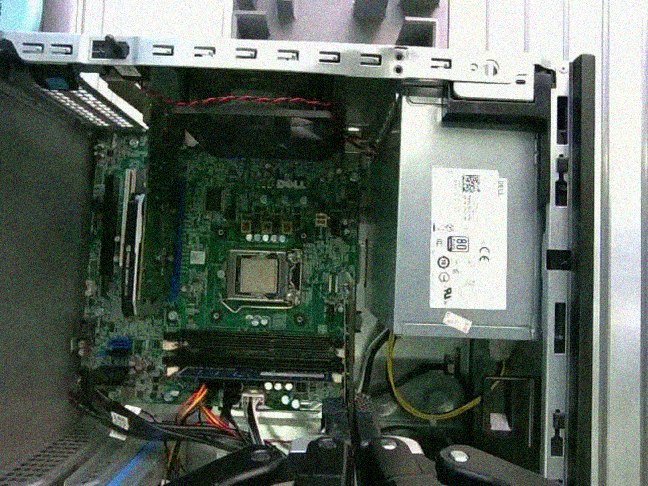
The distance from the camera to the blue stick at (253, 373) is 34.0 centimetres.
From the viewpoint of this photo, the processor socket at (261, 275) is 35.5 centimetres away.
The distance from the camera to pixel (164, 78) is 22.8 centimetres.
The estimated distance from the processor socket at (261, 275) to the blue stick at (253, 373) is 8.3 centimetres.
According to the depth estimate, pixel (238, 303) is 35.7 centimetres from the camera.
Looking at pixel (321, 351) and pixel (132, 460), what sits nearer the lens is pixel (132, 460).
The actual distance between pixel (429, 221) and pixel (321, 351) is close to 17.8 centimetres.
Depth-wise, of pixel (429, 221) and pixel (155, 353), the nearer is pixel (429, 221).
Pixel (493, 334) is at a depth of 22.0 centimetres.
